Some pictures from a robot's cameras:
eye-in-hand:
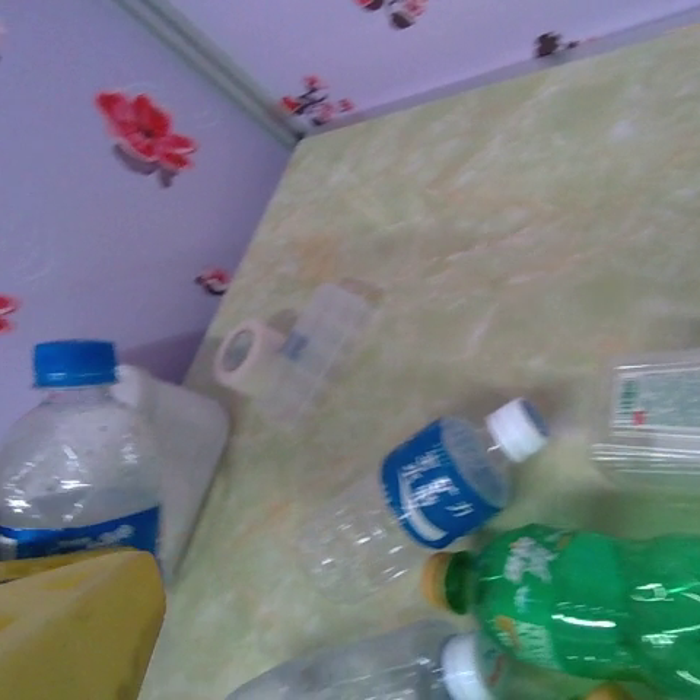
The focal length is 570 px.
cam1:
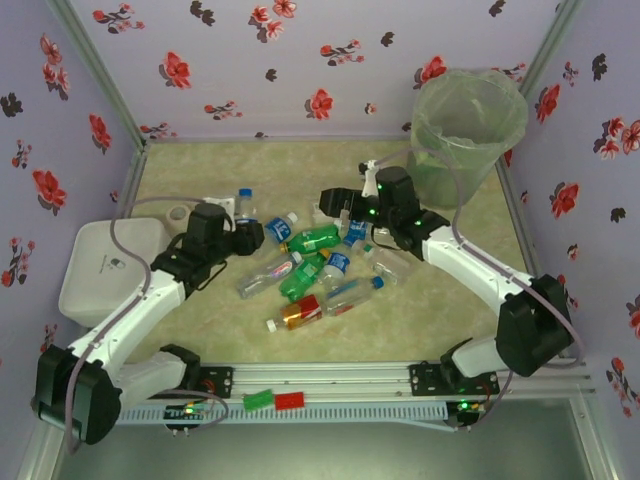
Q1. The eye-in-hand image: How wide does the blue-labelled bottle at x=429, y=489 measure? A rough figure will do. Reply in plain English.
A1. 59 mm wide.

